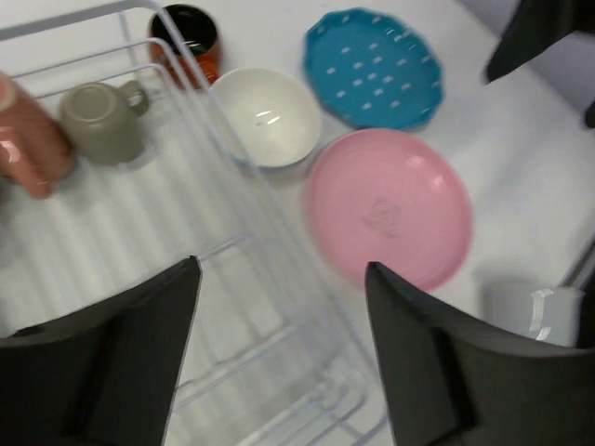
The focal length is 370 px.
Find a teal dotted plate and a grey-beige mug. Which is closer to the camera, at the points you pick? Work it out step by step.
Teal dotted plate: pixel (375, 67), depth ≈ 48.8 cm
Grey-beige mug: pixel (101, 124), depth ≈ 31.8 cm
Depths: 31.8 < 48.8
Closer: grey-beige mug
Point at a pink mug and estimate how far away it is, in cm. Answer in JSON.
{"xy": [27, 139], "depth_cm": 29.1}
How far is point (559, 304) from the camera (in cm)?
34.4
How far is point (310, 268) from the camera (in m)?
0.390
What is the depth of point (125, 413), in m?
0.088
